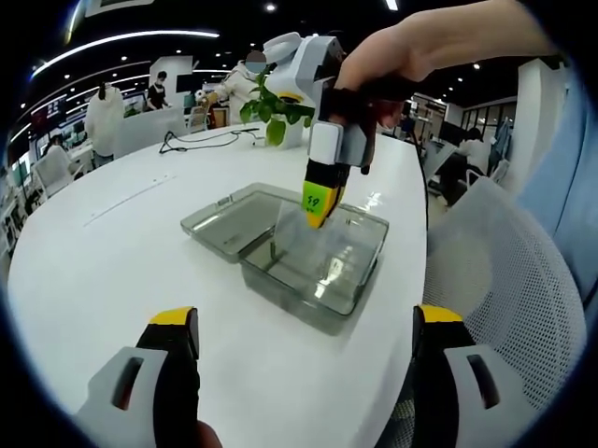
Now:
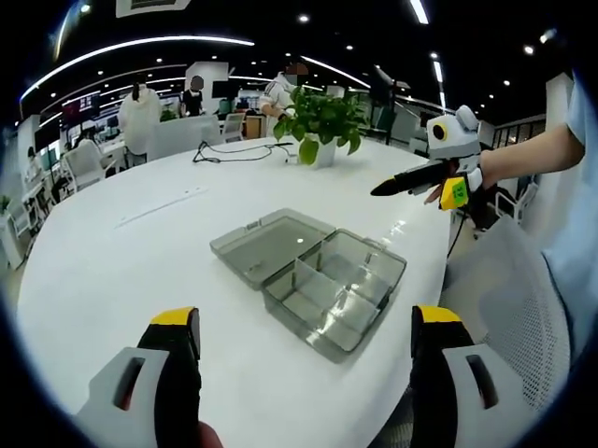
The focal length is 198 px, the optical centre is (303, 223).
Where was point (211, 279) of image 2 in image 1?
[185, 260]
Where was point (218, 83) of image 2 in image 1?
[182, 77]
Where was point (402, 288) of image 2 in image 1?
[388, 250]
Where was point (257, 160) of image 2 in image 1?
[224, 145]
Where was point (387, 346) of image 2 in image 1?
[382, 310]
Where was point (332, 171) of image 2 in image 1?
[300, 150]
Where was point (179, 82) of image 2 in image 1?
[144, 80]
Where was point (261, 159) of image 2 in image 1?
[228, 144]
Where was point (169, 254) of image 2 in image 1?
[140, 241]
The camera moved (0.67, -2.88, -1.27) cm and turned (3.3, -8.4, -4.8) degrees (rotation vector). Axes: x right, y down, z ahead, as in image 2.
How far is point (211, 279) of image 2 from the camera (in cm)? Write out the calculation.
Same point in image 1: (185, 260)
Lens distortion: too large to triangulate
Depth: about 24.3 cm
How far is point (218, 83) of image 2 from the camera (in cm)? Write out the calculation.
Same point in image 1: (182, 77)
Lens distortion: too large to triangulate
Depth: about 269.0 cm
